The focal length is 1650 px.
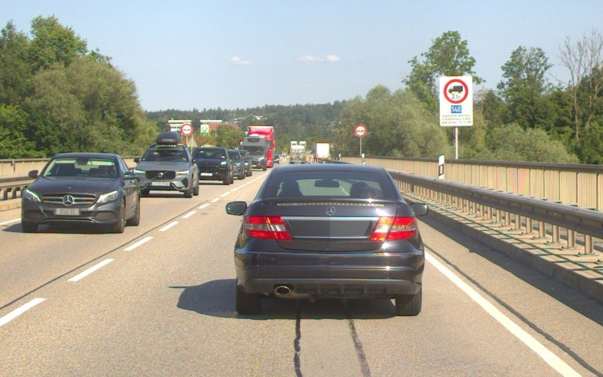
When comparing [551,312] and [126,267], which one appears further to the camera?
[126,267]

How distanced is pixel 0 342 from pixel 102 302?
3279 mm

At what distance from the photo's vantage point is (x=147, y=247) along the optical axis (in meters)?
24.6

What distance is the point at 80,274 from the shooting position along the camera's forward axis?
19375 millimetres

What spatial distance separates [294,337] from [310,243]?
822 millimetres

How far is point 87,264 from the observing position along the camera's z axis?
21126 mm

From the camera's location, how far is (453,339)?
1300 centimetres

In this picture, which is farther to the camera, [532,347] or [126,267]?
[126,267]

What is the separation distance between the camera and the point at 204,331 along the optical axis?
45.0ft

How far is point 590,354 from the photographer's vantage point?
40.5 ft

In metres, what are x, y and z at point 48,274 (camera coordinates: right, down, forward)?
(-2.93, 0.99, 19.16)

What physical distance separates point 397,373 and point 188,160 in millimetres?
41280

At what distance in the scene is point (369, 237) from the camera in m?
13.7

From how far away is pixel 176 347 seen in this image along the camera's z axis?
494 inches

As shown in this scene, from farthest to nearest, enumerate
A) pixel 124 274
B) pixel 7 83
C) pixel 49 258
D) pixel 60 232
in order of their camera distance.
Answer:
pixel 7 83
pixel 60 232
pixel 49 258
pixel 124 274

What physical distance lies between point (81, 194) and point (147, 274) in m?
10.1

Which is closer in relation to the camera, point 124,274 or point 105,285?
point 105,285

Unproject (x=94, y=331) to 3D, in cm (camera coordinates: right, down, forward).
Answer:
(-171, 117, 1364)

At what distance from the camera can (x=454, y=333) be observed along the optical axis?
44.2ft

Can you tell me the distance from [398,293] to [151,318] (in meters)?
2.34

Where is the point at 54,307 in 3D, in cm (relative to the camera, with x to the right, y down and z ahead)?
(-231, 111, 1544)

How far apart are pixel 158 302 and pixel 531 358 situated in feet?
17.2

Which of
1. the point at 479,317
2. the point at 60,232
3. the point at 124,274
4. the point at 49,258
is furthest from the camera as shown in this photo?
the point at 60,232
